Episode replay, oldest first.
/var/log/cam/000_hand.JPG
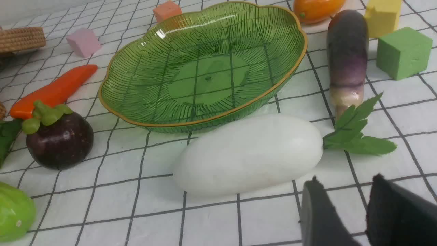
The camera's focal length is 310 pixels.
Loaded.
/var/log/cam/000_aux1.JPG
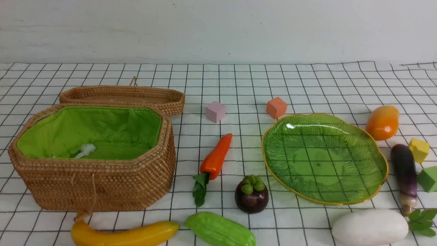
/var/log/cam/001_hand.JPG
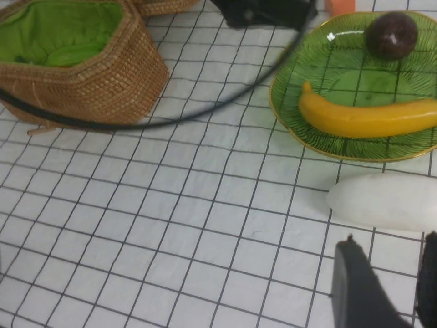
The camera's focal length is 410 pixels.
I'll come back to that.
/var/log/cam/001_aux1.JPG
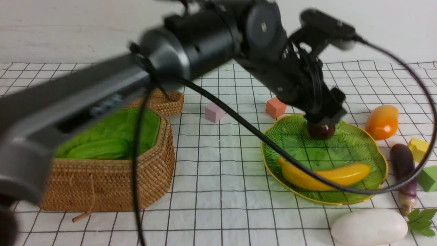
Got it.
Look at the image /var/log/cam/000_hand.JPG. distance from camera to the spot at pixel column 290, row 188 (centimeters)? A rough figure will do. 25 centimetres
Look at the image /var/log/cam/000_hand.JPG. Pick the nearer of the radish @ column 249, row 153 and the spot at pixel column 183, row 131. the radish @ column 249, row 153
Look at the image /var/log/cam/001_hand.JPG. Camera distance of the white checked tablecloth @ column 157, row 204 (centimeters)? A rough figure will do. 54 centimetres
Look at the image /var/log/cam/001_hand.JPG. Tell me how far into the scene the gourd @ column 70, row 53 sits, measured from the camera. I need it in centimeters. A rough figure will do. 71 centimetres
